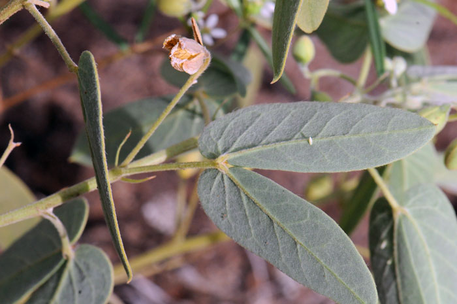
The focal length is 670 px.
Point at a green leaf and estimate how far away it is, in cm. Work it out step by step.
Position in the image: (326, 131)
Opposite edges: (198, 141), (433, 133)
Apparent size = √((433 - 198)² + (141 - 133)²) = 235 px
Physical size ≈ 3.7 cm
Distance from the camera = focal length × physical size / apparent size = 670 × 3.7 / 235 = 10.5 cm
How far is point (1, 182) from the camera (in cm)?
15.8
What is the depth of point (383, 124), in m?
0.105
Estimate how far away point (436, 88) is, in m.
0.139
